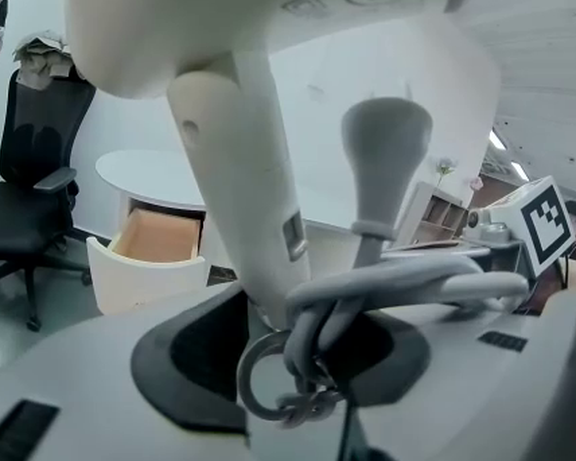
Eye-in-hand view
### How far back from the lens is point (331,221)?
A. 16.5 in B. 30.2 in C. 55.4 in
B

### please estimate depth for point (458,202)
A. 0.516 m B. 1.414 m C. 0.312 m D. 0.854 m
B

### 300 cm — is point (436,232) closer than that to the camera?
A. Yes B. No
A

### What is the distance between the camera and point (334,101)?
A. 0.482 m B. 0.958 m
B

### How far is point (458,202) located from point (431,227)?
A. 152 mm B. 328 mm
B

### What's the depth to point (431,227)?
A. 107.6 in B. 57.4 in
B

